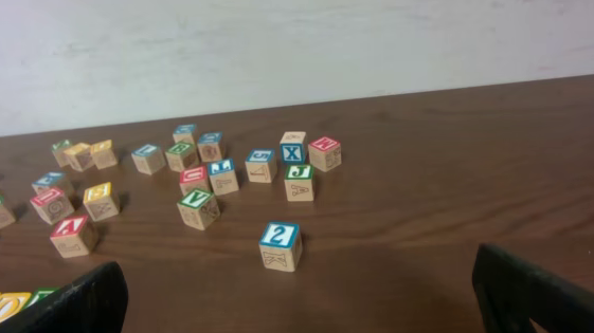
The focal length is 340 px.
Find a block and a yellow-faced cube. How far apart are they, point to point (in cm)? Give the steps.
Block: pixel (282, 239), depth ≈ 29.8 cm
Yellow-faced cube: pixel (100, 199), depth ≈ 39.3 cm
Offset across the image ≈ 21.3 cm
Depth offset = 39.3 - 29.8 = 9.5 cm
Distance = sqrt(offset across the image^2 + depth offset^2) = sqrt(21.3^2 + 9.5^2) = 23.3 cm
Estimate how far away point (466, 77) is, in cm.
57.9
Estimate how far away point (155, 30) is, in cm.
56.4
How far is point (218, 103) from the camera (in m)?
0.626
